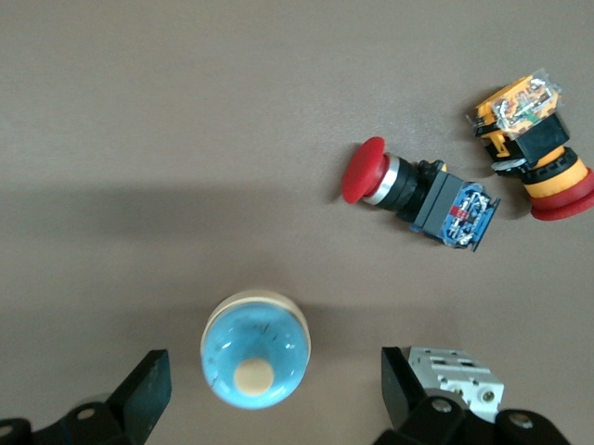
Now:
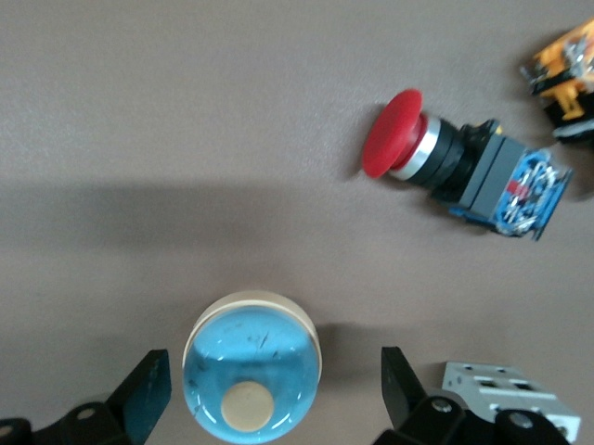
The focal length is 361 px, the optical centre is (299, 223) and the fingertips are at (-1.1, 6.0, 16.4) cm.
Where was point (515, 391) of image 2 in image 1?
[459, 367]
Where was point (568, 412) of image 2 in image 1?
[496, 381]
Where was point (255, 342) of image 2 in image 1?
[259, 329]
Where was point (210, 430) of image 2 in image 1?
[225, 396]
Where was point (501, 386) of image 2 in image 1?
[450, 363]
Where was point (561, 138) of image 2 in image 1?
[497, 171]
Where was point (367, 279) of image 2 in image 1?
[346, 280]
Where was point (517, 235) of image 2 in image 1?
[459, 247]
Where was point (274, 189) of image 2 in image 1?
[272, 210]
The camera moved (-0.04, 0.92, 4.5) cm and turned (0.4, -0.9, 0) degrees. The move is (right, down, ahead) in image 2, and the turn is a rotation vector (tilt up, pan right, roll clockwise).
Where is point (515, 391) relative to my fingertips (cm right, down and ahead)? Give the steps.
Same point in image 1: (459, 367)
Lens distortion: small
With the camera's turn undone = (459, 367) rotated by (-0.4, 0.9, 0) degrees = (466, 371)
Disparity in x = 466 - 515 = -49 px
Pixels from centre = 466 - 299 = 167 px
Depth = (focal length * move right - pixels from centre * move ahead) / disparity = (361 * (-0.04) - 167 * 4.5) / (-49) = (-14.44 - 751.5) / (-49) = -765.94 / (-49) = 15.6 cm
Right of the camera ~ 9.5 cm
Down from the camera ~ 7.4 cm
Offset = (right, down, depth) - fingertips = (9.5, 7.4, 15.6) - (-1.1, 6.0, 16.4) = (10.6, 1.4, -0.8) cm
Between the fingers? no
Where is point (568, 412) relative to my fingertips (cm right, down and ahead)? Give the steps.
Same point in image 1: (496, 381)
Lens distortion: small
With the camera's turn undone = (496, 381) rotated by (-0.4, 0.9, 0) degrees = (504, 385)
Disparity in x = 504 - 568 = -64 px
Pixels from centre = 504 - 299 = 205 px
Depth = (focal length * move right - pixels from centre * move ahead) / disparity = (361 * (-0.04) - 205 * 4.5) / (-64) = (-14.44 - 922.5) / (-64) = -936.94 / (-64) = 14.6 cm
Right of the camera = (x - centre x) * depth / focal length = (568 - 299) * 14.6 / 361 = 10.9 cm
Down from the camera = (y - centre y) * depth / focal length = (412 - 223) * 14.6 / 361 = 7.6 cm
Offset = (right, down, depth) - fingertips = (10.9, 7.6, 14.6) - (-1.1, 6.0, 16.4) = (12.0, 1.6, -1.8) cm
Between the fingers? no
